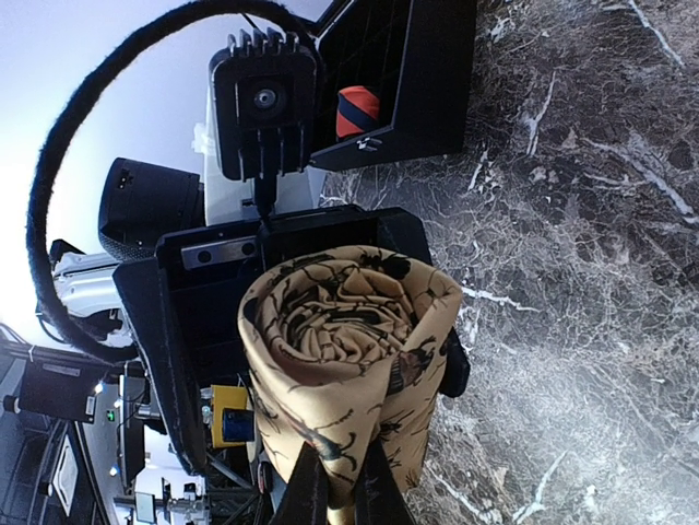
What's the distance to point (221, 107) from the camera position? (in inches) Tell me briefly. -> Seen from the camera, point (221, 107) lies at a depth of 4.5 in.
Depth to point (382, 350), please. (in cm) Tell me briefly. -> Point (382, 350) lies at roughly 9.4 cm from the camera.
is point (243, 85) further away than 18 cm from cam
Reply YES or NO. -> NO
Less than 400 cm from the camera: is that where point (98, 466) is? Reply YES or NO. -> NO
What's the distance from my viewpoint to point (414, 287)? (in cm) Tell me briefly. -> In camera coordinates, point (414, 287) has a depth of 11.7 cm.
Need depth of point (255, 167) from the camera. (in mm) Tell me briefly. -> From where the picture was taken, point (255, 167) is about 139 mm away.
